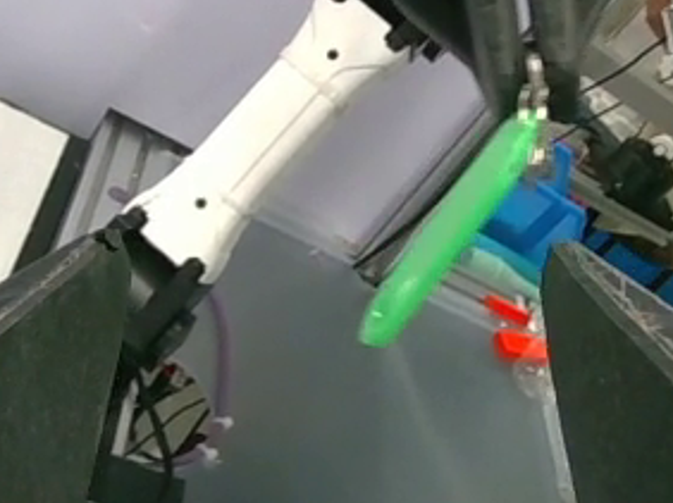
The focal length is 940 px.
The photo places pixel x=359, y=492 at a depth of 0.750 metres.
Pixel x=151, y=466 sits 0.652 metres from the camera.
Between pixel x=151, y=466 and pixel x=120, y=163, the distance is 0.293 metres.
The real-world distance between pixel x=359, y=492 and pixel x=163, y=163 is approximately 0.341 metres.
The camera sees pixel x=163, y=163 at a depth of 0.866 metres.
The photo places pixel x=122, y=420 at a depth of 0.657 metres.
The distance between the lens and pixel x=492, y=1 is 0.157 metres.
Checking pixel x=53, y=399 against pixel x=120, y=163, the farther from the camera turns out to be pixel x=120, y=163.
